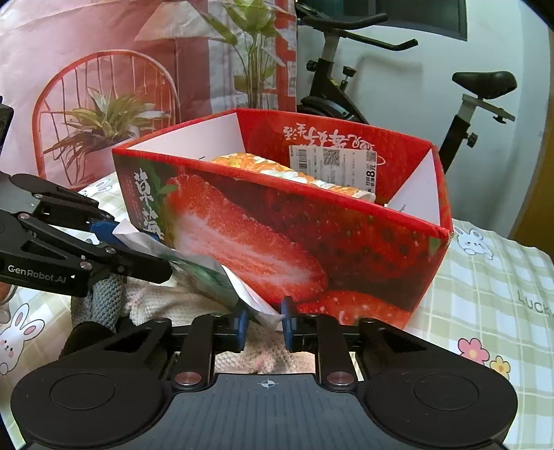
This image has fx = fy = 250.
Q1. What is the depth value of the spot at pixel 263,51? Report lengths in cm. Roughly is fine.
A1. approximately 71 centimetres

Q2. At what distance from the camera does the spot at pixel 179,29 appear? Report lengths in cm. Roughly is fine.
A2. approximately 49 centimetres

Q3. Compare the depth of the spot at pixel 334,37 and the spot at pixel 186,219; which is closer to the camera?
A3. the spot at pixel 186,219

